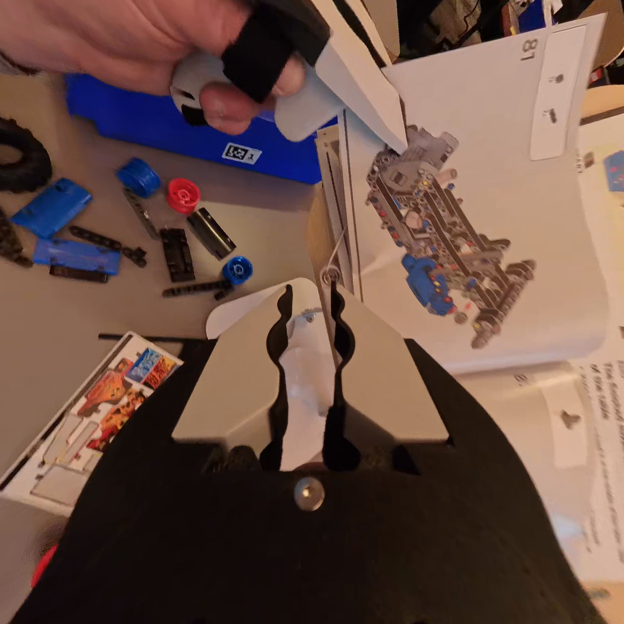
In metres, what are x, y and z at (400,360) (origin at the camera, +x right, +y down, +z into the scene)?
(0.029, 0.016, 0.085)

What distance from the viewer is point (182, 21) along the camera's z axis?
0.12m

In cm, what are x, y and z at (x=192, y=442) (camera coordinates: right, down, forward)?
(-2.8, 3.1, 6.2)

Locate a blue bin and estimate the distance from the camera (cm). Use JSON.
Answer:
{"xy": [152, 128], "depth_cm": 25.3}

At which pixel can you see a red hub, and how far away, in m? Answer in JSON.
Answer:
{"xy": [183, 196], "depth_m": 0.285}

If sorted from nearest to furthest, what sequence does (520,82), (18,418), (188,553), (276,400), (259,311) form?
(188,553) → (276,400) → (259,311) → (520,82) → (18,418)

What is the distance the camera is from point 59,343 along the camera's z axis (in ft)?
0.74

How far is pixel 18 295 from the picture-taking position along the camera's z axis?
21.5 cm

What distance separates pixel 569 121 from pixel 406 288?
0.384ft

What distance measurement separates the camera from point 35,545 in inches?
8.02

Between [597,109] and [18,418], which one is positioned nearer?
[597,109]

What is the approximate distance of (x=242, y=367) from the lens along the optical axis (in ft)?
0.27

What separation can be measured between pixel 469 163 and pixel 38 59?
0.25 metres

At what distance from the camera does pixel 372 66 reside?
125mm

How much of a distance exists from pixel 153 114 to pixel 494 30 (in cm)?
223.5

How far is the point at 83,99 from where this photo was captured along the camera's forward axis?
21.1 cm

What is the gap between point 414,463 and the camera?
5.8 centimetres

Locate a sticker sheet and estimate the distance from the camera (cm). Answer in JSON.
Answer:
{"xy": [101, 398], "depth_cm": 23.6}

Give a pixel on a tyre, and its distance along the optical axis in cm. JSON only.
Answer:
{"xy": [20, 162], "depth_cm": 20.7}

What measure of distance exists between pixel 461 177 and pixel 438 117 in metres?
0.03

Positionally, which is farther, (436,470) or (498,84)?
(498,84)
